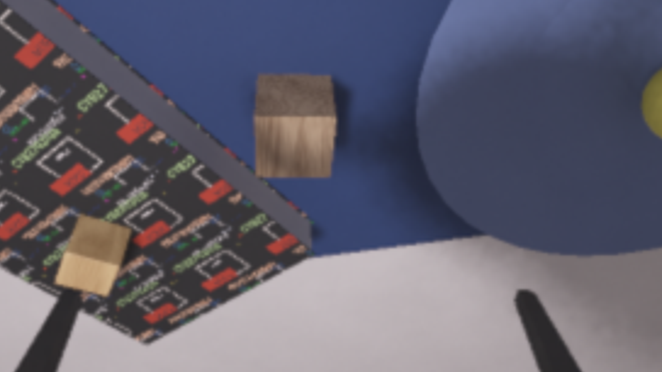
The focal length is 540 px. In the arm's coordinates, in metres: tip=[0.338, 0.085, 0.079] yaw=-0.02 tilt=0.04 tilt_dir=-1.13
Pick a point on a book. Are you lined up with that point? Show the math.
Book: pixel (52, 149)
Where the gripper would land: (293, 18)
Error right in the image: about -0.120 m
Error up in the image: about -0.056 m
Image right, in the arm's axes = (cos(yaw), sin(yaw)) = (cos(-0.02), sin(-0.02)) = (1.000, -0.020)
Image up, in the arm's axes = (-sin(yaw), cos(yaw)) = (0.020, 1.000)
Move = error right * image right + error up * image up = -0.120 * (1.000, -0.020) + (-0.056) * (0.020, 1.000) = (-0.121, -0.054) m
New position = tip + move = (0.338, 0.085) + (-0.121, -0.054) = (0.217, 0.031) m
Distance to move = sqrt((-0.121)^2 + (-0.054)^2) = 0.133 m
Lined up (within 0.02 m)? 0.133 >= 0.02, so no
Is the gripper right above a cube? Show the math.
Cube: pixel (293, 125)
Where the gripper would land: (293, 18)
Error right in the image: about 0.000 m
Error up in the image: about -0.035 m
Image right, in the arm's axes = (cos(yaw), sin(yaw)) = (cos(-0.02), sin(-0.02)) = (1.000, -0.020)
Image up, in the arm's axes = (-sin(yaw), cos(yaw)) = (0.020, 1.000)
Move = error right * image right + error up * image up = 0.000 * (1.000, -0.020) + (-0.035) * (0.020, 1.000) = (-0.001, -0.035) m
New position = tip + move = (0.338, 0.085) + (-0.001, -0.035) = (0.337, 0.050) m
Distance to move = sqrt((-0.001)^2 + (-0.035)^2) = 0.035 m
Lined up (within 0.02 m)? 0.035 >= 0.02, so no
